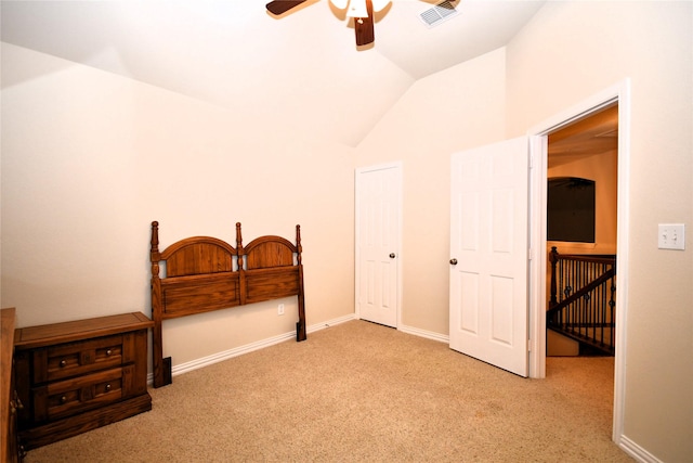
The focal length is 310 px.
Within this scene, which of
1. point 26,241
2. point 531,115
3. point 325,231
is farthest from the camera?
point 325,231

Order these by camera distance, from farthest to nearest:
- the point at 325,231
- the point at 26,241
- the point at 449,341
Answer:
the point at 325,231, the point at 449,341, the point at 26,241

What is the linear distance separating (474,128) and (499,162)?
643 mm

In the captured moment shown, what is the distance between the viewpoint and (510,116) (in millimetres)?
2936

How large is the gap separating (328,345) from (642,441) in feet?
8.07

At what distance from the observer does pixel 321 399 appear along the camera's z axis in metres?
2.30

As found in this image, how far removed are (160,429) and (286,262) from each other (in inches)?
72.6

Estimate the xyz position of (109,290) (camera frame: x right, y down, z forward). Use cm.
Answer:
(-182, 45, 239)

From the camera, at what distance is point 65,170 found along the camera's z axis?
7.26 feet

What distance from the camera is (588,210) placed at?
5797 mm

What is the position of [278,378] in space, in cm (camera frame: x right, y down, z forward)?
(-57, 124, 262)

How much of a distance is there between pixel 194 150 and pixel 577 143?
5.30 meters

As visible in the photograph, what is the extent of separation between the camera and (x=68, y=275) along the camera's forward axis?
2227mm

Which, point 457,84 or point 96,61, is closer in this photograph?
point 96,61

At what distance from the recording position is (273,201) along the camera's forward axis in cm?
342

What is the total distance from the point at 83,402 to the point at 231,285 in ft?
4.23

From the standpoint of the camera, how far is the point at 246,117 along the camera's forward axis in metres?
3.17

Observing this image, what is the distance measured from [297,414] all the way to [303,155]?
106 inches

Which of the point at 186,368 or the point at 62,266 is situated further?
the point at 186,368

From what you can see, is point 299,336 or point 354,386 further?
point 299,336

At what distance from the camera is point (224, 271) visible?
2.97 m

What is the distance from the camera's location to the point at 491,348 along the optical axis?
2852 millimetres

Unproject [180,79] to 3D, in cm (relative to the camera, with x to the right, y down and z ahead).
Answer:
(-140, -127, 262)
